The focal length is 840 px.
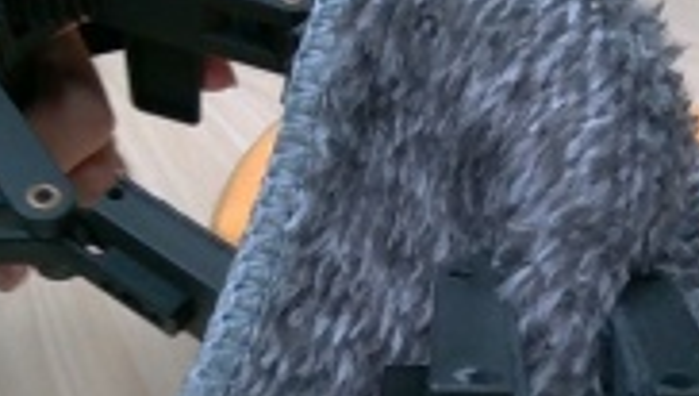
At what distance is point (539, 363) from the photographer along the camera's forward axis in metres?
0.08

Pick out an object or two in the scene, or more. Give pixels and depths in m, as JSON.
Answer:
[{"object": "cloth", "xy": [493, 159], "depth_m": 0.094}]

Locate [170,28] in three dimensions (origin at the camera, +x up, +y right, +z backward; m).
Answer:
(0.038, -0.039, -0.199)

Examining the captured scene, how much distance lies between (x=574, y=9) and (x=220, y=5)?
11.1cm

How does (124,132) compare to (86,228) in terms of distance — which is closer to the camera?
(86,228)

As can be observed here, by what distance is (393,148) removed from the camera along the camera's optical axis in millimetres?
97

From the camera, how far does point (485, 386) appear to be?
0.07 m

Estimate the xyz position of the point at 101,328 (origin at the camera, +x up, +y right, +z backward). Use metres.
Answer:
(-0.052, -0.095, -0.339)

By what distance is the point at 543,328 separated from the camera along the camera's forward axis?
8.4 centimetres

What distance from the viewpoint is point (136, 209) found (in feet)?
0.50

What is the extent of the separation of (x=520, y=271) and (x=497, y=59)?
0.082ft

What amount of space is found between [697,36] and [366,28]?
50.9cm

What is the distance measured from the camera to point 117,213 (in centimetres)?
15.0

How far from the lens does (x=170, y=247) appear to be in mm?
150

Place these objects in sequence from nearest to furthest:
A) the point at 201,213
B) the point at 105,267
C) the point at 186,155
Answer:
the point at 105,267
the point at 201,213
the point at 186,155

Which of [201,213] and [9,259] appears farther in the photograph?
[201,213]

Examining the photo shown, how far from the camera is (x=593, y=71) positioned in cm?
9.2
